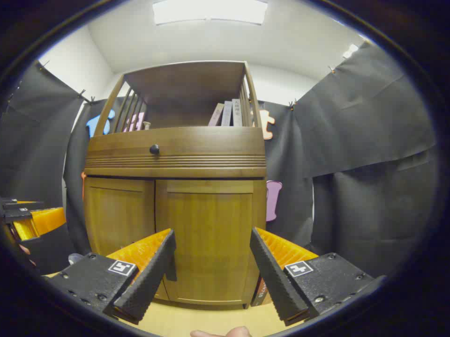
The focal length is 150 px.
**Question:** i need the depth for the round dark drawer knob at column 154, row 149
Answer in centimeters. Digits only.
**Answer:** 32.5

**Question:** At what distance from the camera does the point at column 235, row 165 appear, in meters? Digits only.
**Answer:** 0.344

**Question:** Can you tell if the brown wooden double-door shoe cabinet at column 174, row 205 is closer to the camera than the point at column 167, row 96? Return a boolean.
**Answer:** True

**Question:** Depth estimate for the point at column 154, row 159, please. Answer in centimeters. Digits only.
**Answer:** 33.7

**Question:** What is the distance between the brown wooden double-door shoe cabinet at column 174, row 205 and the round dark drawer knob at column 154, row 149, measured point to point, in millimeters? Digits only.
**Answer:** 159

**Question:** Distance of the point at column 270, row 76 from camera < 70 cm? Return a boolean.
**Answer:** False

